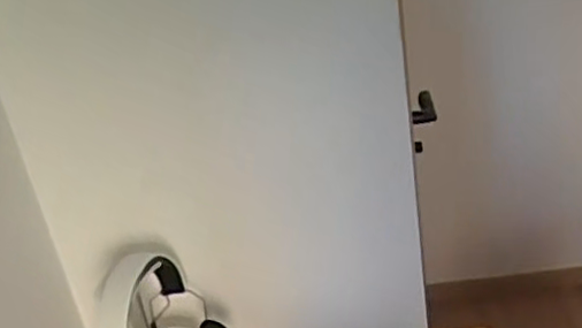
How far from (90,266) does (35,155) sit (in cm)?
18.3

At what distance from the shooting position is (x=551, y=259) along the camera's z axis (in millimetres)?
2462

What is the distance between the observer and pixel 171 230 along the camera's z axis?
1172mm

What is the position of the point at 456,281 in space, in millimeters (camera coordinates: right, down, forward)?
(531, 378, 2389)

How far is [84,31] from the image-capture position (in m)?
0.90

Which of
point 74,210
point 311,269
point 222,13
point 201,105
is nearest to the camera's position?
point 222,13

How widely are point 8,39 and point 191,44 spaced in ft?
0.69

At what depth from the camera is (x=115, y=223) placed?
110.4 centimetres

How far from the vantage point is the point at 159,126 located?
999mm

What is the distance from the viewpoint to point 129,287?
0.97 meters

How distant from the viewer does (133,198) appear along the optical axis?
3.575 ft

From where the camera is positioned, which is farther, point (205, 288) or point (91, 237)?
point (205, 288)

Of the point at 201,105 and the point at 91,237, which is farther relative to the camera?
the point at 91,237

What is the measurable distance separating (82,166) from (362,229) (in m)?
0.40

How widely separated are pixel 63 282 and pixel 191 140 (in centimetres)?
27.4

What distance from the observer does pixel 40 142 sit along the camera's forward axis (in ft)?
3.30

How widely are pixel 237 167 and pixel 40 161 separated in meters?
0.25

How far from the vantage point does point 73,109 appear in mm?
989

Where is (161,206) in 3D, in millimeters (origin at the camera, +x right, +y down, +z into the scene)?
(-186, 63, 1135)

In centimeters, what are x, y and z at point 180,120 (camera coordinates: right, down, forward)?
(-13.7, -5.4, 98.4)

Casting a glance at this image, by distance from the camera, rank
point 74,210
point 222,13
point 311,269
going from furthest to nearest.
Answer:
point 311,269 → point 74,210 → point 222,13

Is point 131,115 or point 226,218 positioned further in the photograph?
point 226,218

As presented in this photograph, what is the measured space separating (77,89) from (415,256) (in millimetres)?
552
